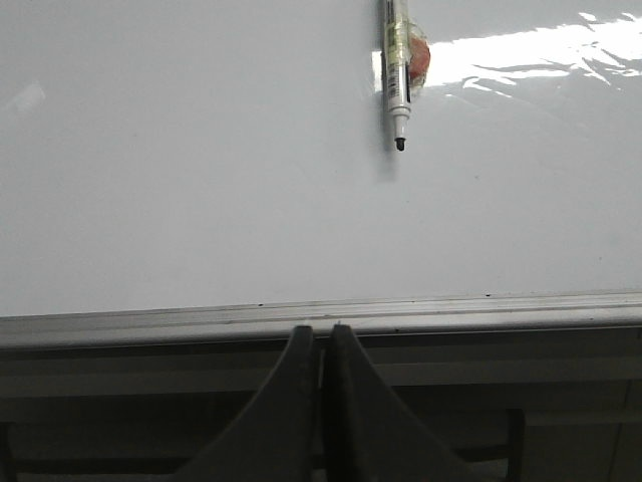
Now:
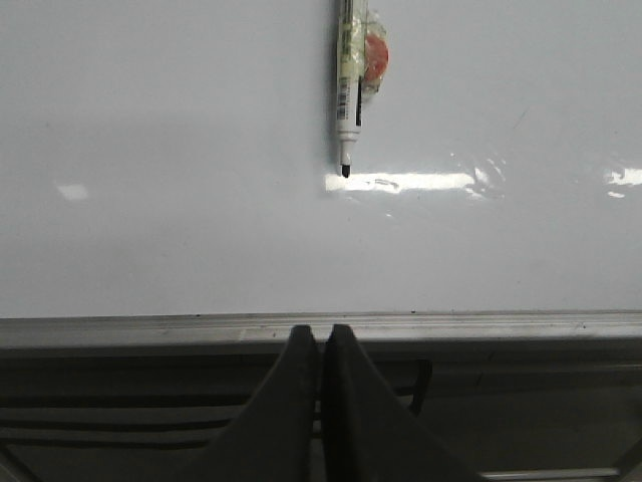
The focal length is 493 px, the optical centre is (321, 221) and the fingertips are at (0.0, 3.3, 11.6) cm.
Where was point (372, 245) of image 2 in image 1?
[435, 225]
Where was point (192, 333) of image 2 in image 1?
[255, 323]
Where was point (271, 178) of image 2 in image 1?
[329, 167]
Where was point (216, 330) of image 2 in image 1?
[279, 320]
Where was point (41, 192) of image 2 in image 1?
[125, 194]
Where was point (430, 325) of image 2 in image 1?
[510, 309]
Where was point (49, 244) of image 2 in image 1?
[124, 240]
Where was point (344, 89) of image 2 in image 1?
[392, 73]
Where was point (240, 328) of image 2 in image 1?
[303, 317]
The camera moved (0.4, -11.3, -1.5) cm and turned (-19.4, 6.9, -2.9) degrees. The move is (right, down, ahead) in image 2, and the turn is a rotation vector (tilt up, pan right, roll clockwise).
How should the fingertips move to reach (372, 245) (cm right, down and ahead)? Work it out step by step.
In image 1: (435, 225)
Lens distortion: small
Corrected for the turn = (435, 225) rotated by (19.4, -6.9, 2.9) degrees = (382, 58)
Disparity in y = 58 - 245 = -187 px
Pixels from centre = 58 - 221 = -163 px
Depth = (focal length * move down - pixels from centre * move ahead) / disparity = (493 * (-11.3) - (-163) * (-1.5)) / (-187) = (-5570.9 - 244.5) / (-187) = -5815.4 / (-187) = 31.1 cm
Right of the camera = (x - centre x) * depth / focal length = (372 - 321) * 31.1 / 493 = 3.2 cm
Down from the camera = (y - centre y) * depth / focal length = (245 - 221) * 31.1 / 493 = 1.5 cm
Offset = (right, down, depth) - fingertips = (3.2, 1.5, 31.1) - (0.0, 3.3, 11.6) = (3.2, -1.8, 19.5) cm
Between the fingers? no
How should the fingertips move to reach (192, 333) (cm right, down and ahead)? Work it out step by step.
In image 1: (255, 323)
Lens distortion: small
Corrected for the turn = (255, 323) rotated by (19.4, -6.9, 2.9) degrees = (193, 149)
Disparity in y = 149 - 333 = -184 px
Pixels from centre = 149 - 221 = -72 px
Depth = (focal length * move down - pixels from centre * move ahead) / disparity = (493 * (-11.3) - (-72) * (-1.5)) / (-184) = (-5570.9 - 108) / (-184) = -5678.9 / (-184) = 30.9 cm
Right of the camera = (x - centre x) * depth / focal length = (192 - 321) * 30.9 / 493 = -8.1 cm
Down from the camera = (y - centre y) * depth / focal length = (333 - 221) * 30.9 / 493 = 7.0 cm
Offset = (right, down, depth) - fingertips = (-8.1, 7.0, 30.9) - (0.0, 3.3, 11.6) = (-8.1, 3.7, 19.3) cm
Between the fingers? no
